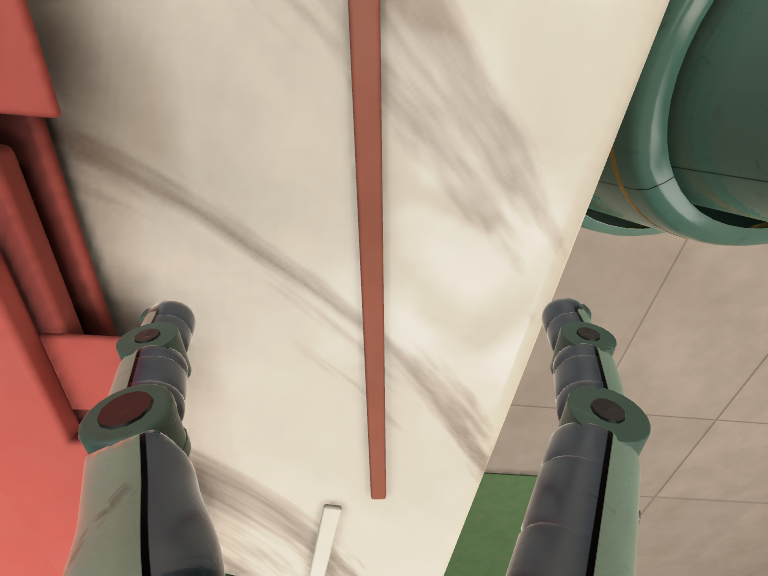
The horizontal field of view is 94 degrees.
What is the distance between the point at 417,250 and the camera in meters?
0.12

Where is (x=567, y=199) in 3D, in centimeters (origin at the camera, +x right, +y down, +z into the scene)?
(5.9, -2.9, 11.5)

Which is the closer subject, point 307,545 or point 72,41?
point 72,41

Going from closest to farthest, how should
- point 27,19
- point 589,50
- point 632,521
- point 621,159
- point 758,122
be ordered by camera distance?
point 632,521, point 27,19, point 589,50, point 758,122, point 621,159

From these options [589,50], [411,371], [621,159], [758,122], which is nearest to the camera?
[589,50]

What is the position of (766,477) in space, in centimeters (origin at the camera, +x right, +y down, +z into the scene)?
(150.6, 74.6, 140.2)

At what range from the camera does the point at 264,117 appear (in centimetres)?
10.2

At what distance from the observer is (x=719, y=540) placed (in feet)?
5.32

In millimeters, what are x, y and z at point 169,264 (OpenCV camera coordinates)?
(-75, -8, 124)

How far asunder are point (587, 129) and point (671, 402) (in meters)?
1.48

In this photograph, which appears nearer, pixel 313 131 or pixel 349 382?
pixel 313 131

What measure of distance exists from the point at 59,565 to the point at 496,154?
0.25m

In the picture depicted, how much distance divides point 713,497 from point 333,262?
6.892 ft

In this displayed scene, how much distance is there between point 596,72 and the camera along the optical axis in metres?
0.10

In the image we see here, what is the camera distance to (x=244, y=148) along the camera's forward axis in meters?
0.11

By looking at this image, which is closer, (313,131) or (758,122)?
(313,131)

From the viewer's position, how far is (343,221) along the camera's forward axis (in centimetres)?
11.7

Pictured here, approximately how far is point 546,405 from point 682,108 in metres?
1.15

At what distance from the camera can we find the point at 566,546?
39 millimetres

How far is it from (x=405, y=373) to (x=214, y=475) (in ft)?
0.38

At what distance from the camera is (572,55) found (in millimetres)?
96

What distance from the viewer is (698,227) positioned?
0.858ft

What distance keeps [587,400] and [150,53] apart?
0.13 meters
